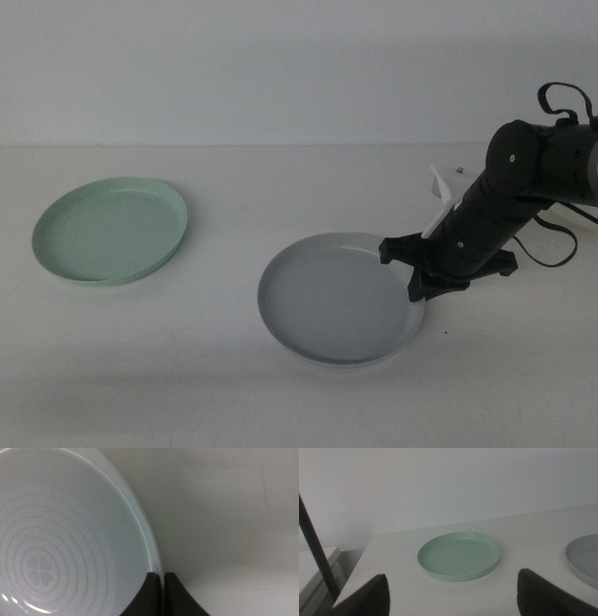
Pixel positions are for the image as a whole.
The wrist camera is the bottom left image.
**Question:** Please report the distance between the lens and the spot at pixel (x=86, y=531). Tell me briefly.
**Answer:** It's about 0.125 metres away.

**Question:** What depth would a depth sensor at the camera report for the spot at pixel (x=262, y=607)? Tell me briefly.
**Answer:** About 0.099 metres.

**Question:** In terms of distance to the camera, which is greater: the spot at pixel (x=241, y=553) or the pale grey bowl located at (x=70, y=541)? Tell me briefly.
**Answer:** The pale grey bowl located at (x=70, y=541), by depth.

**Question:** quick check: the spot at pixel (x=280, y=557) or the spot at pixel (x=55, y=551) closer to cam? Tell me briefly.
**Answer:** Pretty sure it's the spot at pixel (x=280, y=557).

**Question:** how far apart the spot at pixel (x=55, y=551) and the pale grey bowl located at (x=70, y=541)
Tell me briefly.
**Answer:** It's about 0.013 metres.

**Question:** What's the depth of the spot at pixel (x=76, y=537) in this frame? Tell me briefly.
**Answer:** Depth: 0.127 metres.

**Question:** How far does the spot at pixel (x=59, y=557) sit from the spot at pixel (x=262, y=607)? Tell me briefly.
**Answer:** That's roughly 0.116 metres.

